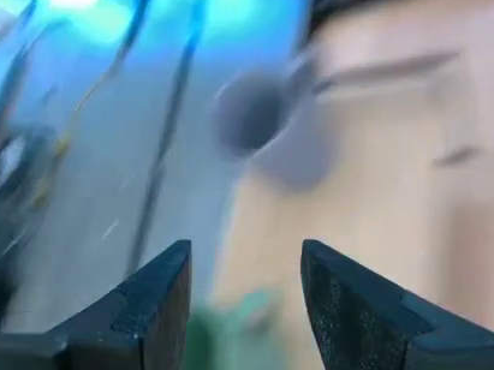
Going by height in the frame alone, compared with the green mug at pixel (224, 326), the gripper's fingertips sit higher.
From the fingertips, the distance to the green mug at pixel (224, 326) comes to 285 millimeters.
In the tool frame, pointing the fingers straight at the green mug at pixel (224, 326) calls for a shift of 4 millimeters to the right and 197 millimeters down.
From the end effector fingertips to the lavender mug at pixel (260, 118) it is 326 millimeters.
